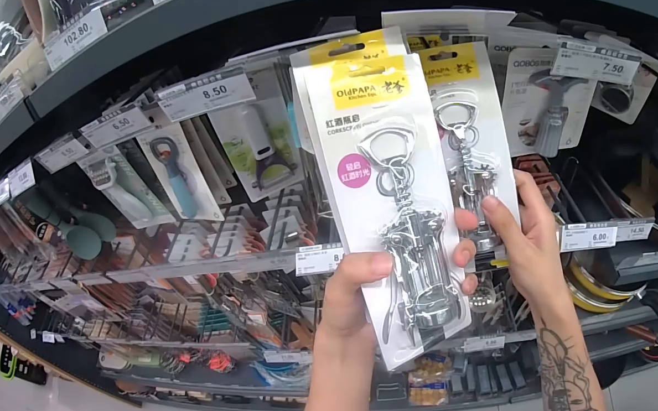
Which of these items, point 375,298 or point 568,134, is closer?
point 375,298

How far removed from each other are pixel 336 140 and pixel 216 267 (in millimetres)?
365

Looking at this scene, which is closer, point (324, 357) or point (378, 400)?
point (324, 357)

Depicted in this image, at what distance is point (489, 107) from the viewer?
29.3 centimetres

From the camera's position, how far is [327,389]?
0.984 ft

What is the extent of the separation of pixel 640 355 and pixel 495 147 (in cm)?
152.1

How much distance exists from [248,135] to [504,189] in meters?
0.312

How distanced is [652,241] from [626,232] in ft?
0.572

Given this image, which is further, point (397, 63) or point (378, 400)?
point (378, 400)

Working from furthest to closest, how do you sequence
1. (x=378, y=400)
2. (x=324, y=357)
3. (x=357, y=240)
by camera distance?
(x=378, y=400), (x=324, y=357), (x=357, y=240)

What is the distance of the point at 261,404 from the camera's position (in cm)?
131.7

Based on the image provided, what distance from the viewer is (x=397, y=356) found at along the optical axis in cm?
24.3

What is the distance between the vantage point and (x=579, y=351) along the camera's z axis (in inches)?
10.65

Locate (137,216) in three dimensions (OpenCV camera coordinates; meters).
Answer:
(-0.339, 0.006, 0.537)

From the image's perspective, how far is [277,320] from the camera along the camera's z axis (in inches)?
36.49

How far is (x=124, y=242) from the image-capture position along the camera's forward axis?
69.3 cm

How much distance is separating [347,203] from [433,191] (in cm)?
6.8

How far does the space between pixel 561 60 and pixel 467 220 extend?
7.19 inches

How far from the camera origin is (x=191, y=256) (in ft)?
2.015

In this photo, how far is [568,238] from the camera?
0.399 meters

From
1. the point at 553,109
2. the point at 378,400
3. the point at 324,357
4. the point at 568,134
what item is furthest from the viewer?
the point at 378,400

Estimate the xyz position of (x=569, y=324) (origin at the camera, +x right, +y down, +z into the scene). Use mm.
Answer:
(242, 117, 270)

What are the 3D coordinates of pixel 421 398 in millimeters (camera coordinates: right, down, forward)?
(358, 783, 1195)
